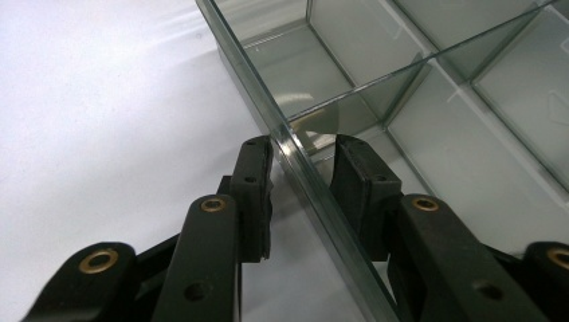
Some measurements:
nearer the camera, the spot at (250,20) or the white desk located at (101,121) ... The white desk located at (101,121)
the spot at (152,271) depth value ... 6.3 centimeters
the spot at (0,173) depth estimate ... 11.1 centimeters
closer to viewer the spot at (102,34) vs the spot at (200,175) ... The spot at (200,175)
